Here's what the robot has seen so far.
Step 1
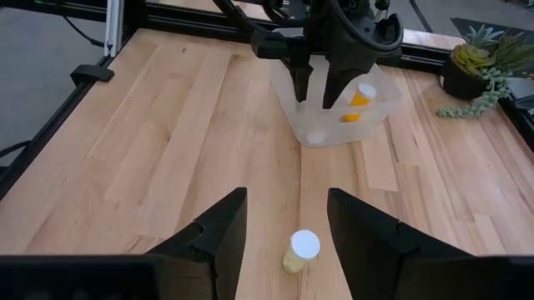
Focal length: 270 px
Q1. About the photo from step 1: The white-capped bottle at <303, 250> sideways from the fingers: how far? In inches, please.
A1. 0.9 to the right

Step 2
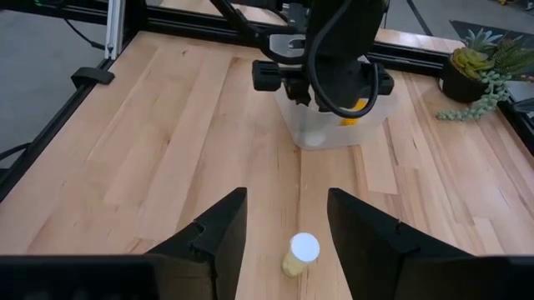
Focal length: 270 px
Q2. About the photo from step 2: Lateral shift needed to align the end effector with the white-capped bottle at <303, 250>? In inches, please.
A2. 0.9 to the right

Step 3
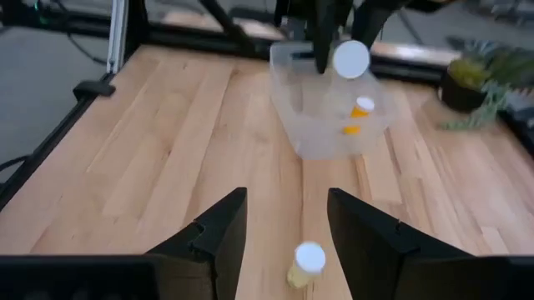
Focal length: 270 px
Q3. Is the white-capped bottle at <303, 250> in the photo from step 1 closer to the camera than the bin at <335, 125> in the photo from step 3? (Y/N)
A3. Y.

